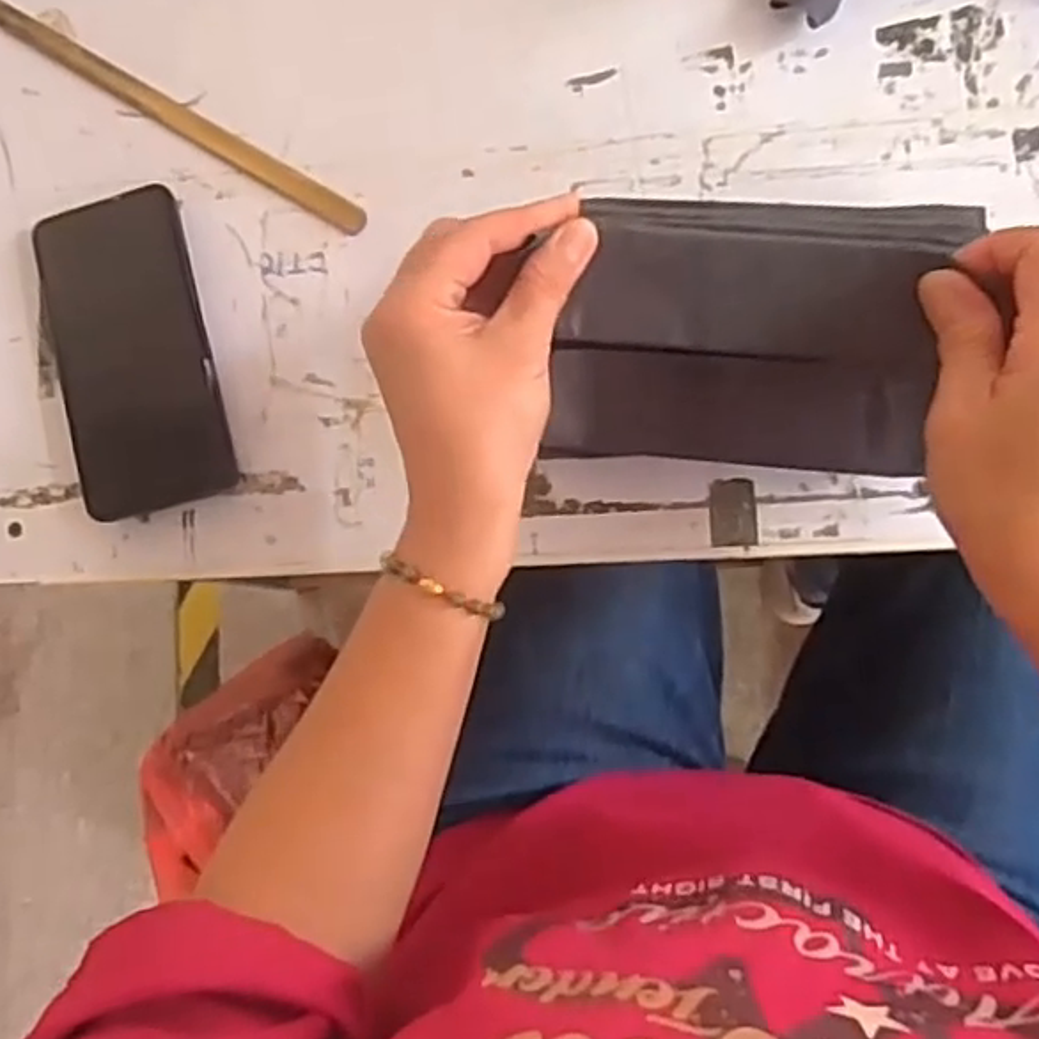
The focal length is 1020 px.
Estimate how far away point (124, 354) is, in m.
0.512
